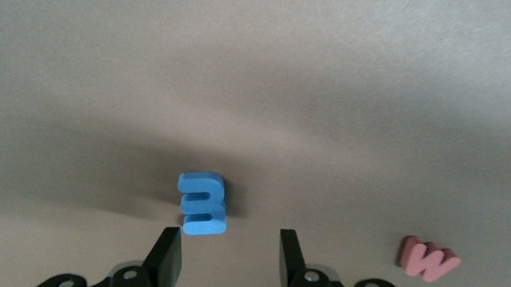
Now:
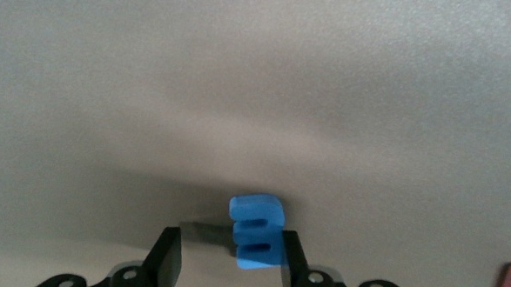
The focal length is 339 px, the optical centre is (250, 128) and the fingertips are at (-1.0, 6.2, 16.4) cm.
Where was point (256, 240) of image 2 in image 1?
[200, 211]
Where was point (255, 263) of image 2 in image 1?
[198, 230]
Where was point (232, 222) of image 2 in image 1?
[180, 194]
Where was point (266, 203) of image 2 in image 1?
[210, 180]
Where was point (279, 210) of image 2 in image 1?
[220, 186]
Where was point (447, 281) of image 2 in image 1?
[358, 250]
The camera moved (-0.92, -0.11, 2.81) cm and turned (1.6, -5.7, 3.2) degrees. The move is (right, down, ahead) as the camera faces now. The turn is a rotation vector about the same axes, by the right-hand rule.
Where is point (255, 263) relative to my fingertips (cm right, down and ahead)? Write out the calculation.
In image 1: (198, 230)
Lens distortion: small
Corrected for the turn = (198, 230) rotated by (-1.6, 5.7, -3.2) degrees = (238, 241)
Parallax in y = 241 − 263 = -22 px
Pixels from centre = 241 − 128 = 113 px
Depth = (focal length × move down − pixels from centre × move ahead) / parallax = (339 × (-0.11) − 113 × 2.81) / (-22) = (-37.29 − 317.53) / (-22) = -354.82 / (-22) = 16.1 cm
Right of the camera = (x − centre x) × depth / focal length = (255 − 250) × 16.1 / 339 = 0.2 cm
Down from the camera = (y − centre y) × depth / focal length = (263 − 128) × 16.1 / 339 = 6.4 cm
From the fingertips = (right, down, depth) − fingertips = (0.2, 6.4, 16.1) − (-1.0, 6.2, 16.4) = (1.2, 0.2, -0.3) cm
Between the fingers? yes
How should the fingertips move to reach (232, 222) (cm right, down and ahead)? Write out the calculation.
In image 1: (180, 194)
Lens distortion: small
Corrected for the turn = (180, 194) rotated by (-1.6, 5.7, -3.2) degrees = (218, 206)
Parallax in y = 206 − 222 = -16 px
Pixels from centre = 206 − 128 = 78 px
Depth = (focal length × move down − pixels from centre × move ahead) / parallax = (339 × (-0.11) − 78 × 2.81) / (-16) = (-37.29 − 219.18) / (-16) = -256.47 / (-16) = 16.0 cm
Right of the camera = (x − centre x) × depth / focal length = (232 − 250) × 16.0 / 339 = -0.8 cm
Down from the camera = (y − centre y) × depth / focal length = (222 − 128) × 16.0 / 339 = 4.4 cm
From the fingertips = (right, down, depth) − fingertips = (-0.8, 4.4, 16.0) − (-1.0, 6.2, 16.4) = (0.2, -1.8, -0.4) cm
Between the fingers? no
